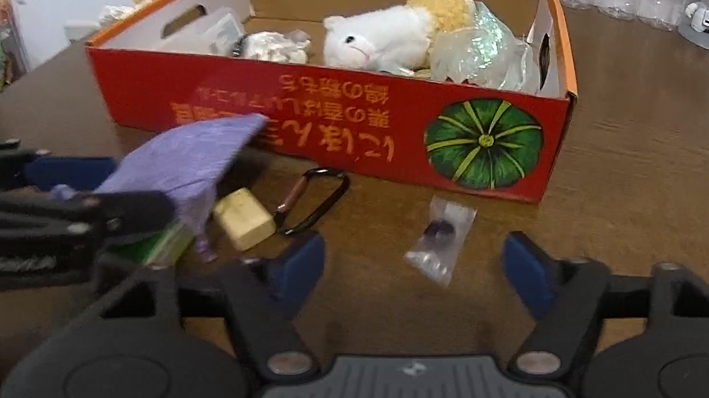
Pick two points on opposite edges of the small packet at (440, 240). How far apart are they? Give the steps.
Real size ≈ 2.1 cm
Edges: (422, 233), (461, 248)
Size in pixels = sqrt((461 - 422)^2 + (248 - 233)^2) = 42 px
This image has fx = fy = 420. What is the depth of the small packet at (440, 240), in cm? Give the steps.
Depth = focal length * real size / size in pixels = 420 * 2.1 / 42 = 21.0 cm
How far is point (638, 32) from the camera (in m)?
0.48
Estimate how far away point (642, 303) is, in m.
0.08
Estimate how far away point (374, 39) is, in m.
0.30
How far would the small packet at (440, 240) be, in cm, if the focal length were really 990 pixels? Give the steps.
Depth = focal length * real size / size in pixels = 990 * 2.1 / 42 = 49.5 cm
